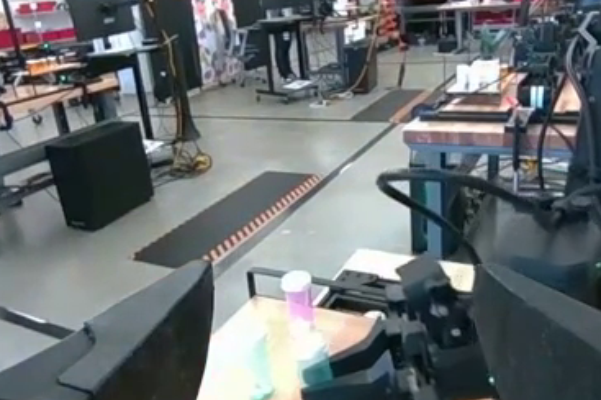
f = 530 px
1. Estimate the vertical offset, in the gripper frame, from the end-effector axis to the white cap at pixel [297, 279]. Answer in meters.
Down: 0.182 m.
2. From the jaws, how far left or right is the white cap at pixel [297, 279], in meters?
Left: 0.020 m.
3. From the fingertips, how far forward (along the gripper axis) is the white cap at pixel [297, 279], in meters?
Around 0.333 m.
